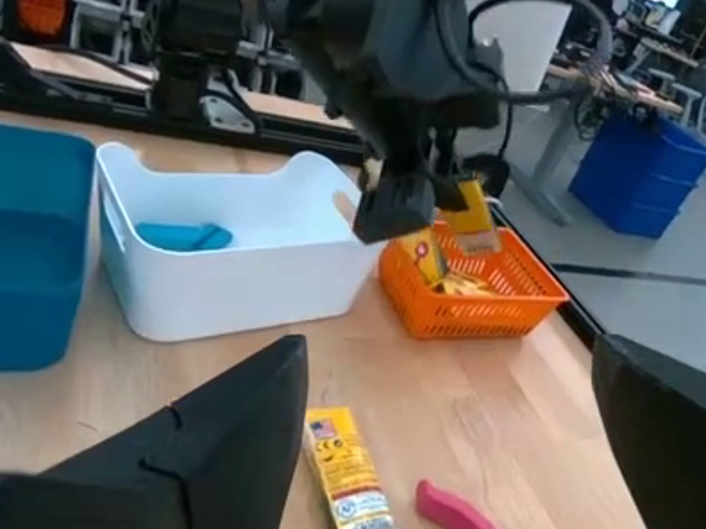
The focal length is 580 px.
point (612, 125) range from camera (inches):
125
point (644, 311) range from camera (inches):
100
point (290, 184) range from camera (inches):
20
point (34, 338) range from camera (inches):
13
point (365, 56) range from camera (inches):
11
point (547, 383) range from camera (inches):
19
